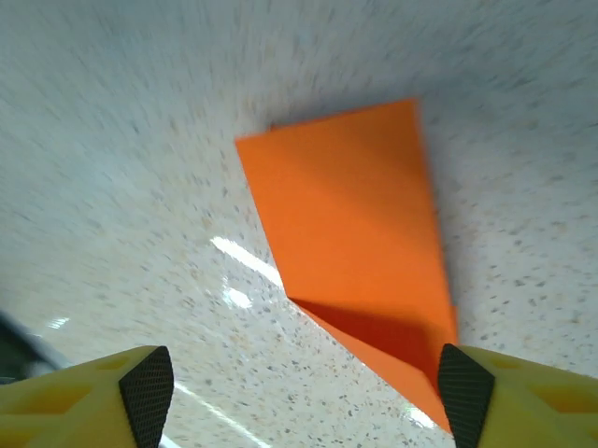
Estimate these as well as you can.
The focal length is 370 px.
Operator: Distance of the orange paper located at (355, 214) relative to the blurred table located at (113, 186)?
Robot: ~16.9 centimetres
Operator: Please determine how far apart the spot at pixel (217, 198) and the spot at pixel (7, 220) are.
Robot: ~18.1 centimetres
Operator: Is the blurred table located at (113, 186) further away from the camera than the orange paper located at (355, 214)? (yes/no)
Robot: yes
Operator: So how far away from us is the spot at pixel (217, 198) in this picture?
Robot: ~22.4 centimetres
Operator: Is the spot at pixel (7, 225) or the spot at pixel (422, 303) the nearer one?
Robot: the spot at pixel (422, 303)
